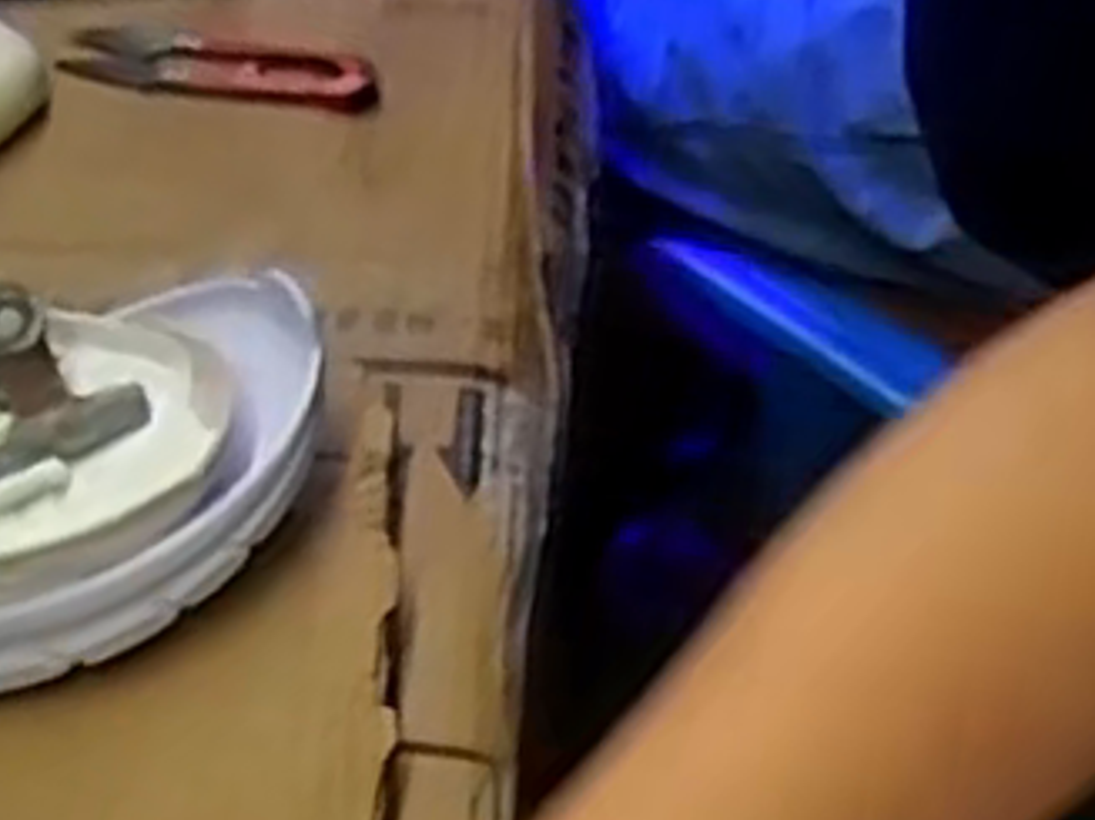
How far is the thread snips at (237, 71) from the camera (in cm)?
67.3
